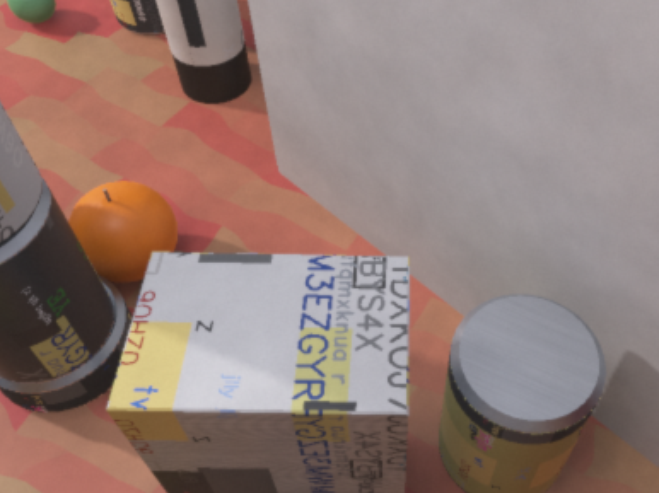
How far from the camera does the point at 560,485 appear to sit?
0.396 m

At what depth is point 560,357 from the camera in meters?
0.324

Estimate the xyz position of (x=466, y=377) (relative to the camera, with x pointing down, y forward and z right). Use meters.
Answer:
(0.060, 0.322, 0.063)

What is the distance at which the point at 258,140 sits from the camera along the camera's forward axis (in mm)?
583

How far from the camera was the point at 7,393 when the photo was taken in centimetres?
43.4

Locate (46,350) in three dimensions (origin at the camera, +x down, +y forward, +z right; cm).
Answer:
(5.5, 39.8, -14.8)

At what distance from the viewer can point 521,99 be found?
30.8cm

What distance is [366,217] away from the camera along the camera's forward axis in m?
0.493

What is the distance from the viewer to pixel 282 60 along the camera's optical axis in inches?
17.81

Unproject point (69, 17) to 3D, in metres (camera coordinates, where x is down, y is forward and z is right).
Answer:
(-0.215, 0.699, -0.242)

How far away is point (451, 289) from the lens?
46.0 cm

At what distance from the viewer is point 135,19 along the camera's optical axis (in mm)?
660
